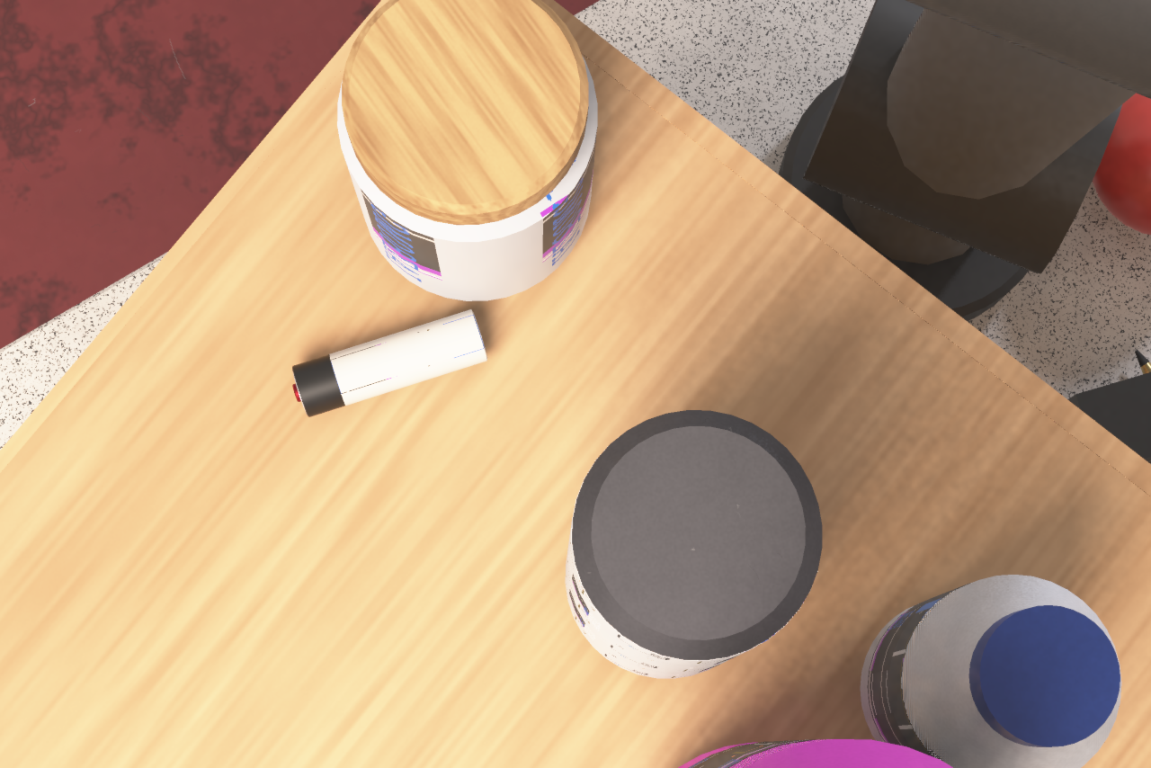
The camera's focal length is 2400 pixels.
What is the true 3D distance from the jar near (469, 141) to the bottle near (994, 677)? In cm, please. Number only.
16.8
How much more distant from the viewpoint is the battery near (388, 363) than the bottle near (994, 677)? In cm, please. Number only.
11.8
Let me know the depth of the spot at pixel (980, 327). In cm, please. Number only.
110.9
